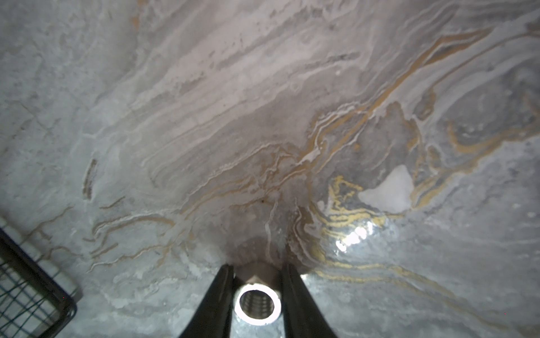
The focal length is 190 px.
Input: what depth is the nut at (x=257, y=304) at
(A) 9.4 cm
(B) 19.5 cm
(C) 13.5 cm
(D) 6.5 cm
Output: (A) 9.4 cm
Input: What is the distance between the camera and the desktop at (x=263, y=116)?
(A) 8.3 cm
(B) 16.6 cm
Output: (A) 8.3 cm
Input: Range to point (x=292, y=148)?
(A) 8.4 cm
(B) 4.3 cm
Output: (A) 8.4 cm
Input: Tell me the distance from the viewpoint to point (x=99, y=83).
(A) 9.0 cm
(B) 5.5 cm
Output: (A) 9.0 cm
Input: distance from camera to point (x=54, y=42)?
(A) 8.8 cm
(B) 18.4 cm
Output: (A) 8.8 cm
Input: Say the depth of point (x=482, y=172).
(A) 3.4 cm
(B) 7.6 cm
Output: (B) 7.6 cm
